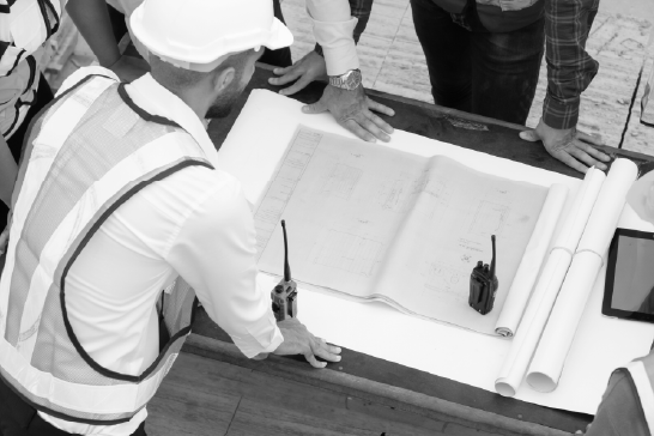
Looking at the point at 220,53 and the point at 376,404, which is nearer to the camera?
the point at 220,53

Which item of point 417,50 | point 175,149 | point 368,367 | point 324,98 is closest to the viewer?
point 175,149

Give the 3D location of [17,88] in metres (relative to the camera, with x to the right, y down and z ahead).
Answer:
(-0.87, -0.37, 3.64)

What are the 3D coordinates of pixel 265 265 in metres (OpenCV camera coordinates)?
(-0.18, 0.14, 3.71)

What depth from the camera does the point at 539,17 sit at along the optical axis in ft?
13.2

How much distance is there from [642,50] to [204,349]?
277 cm

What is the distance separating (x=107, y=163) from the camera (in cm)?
272

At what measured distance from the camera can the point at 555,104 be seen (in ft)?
12.8

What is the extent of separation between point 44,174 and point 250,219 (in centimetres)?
48

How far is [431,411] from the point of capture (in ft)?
11.1

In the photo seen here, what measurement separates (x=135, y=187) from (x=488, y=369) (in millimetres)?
1210

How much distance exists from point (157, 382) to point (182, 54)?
0.85m

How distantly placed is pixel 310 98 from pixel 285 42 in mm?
1243

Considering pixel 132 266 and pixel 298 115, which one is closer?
pixel 132 266

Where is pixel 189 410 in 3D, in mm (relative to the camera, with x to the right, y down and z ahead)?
(-460, 649, 4353)

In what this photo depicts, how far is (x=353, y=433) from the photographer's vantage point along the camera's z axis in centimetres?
429

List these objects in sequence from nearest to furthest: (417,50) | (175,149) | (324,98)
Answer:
(175,149) → (324,98) → (417,50)

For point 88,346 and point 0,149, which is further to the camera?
point 0,149

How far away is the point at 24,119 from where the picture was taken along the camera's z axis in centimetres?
384

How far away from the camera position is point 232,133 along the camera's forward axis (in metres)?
4.09

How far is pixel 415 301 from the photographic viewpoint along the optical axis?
141 inches

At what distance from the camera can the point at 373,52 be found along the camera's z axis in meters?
5.50

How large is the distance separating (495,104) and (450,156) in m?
0.53
